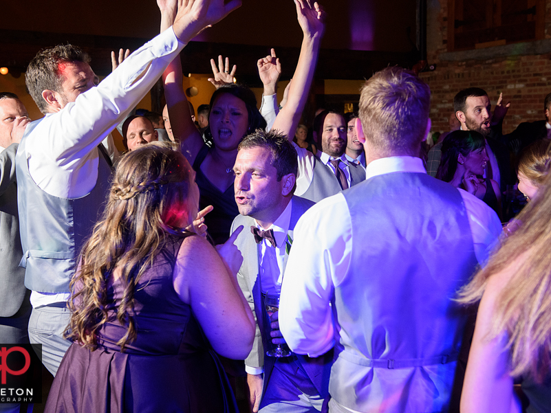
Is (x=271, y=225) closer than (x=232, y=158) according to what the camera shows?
Yes

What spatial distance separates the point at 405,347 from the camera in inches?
45.7

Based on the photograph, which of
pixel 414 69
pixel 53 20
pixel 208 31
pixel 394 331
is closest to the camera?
pixel 394 331

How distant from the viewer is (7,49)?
18.1ft

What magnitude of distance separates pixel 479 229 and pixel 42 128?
1371 millimetres

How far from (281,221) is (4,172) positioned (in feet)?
3.77

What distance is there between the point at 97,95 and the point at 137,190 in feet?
1.44

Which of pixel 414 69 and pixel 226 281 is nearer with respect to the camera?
pixel 226 281

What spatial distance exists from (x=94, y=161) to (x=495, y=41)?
25.6ft

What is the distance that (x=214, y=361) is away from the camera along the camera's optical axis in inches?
53.8

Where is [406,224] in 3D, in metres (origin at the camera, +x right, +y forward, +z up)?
(0.31, 1.14, -0.04)

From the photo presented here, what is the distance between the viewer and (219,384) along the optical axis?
1.35 meters

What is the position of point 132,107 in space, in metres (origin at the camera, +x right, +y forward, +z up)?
(-0.47, 1.62, 0.33)

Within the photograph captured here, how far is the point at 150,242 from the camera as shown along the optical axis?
48.0 inches

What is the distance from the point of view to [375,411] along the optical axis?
1.17 meters

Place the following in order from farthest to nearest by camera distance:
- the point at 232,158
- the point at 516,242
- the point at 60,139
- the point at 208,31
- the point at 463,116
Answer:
the point at 208,31
the point at 463,116
the point at 232,158
the point at 60,139
the point at 516,242

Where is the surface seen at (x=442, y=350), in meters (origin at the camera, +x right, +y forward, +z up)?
(0.41, 1.18, -0.35)

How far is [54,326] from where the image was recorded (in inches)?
67.0

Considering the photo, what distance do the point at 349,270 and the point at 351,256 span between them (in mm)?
35

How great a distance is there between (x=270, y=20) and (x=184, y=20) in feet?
20.1

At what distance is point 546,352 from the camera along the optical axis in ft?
2.63

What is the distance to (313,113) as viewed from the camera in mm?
8093

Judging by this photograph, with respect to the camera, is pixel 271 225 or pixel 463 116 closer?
pixel 271 225
